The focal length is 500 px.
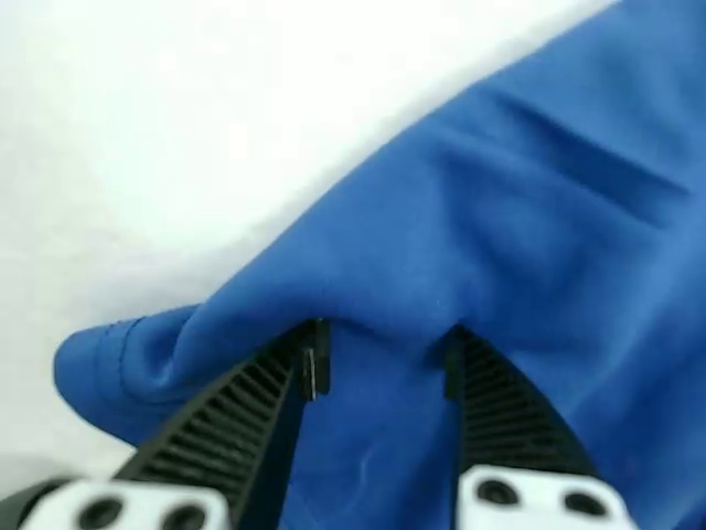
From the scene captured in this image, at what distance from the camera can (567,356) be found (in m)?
0.130

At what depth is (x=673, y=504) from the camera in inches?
5.40

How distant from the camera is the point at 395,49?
9.8cm

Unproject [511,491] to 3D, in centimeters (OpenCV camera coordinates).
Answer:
(2.4, 3.4, 7.5)

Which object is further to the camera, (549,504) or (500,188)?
(500,188)

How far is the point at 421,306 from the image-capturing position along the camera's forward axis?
12.5 centimetres

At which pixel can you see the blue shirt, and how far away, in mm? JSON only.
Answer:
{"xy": [496, 220], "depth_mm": 120}

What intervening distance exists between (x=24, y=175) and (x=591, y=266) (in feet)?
0.435

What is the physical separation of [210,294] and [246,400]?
3.2 cm

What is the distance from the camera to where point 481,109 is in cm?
11.0

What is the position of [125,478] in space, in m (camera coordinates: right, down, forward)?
(-0.036, 0.033, 0.079)

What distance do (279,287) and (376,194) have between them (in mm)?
31

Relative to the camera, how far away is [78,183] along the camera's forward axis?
10.9 centimetres

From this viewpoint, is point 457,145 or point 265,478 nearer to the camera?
point 265,478

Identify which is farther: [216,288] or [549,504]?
[216,288]

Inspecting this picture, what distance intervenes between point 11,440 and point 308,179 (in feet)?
0.361

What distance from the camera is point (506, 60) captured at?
0.332 feet

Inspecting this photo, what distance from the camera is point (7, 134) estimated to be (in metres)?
0.106
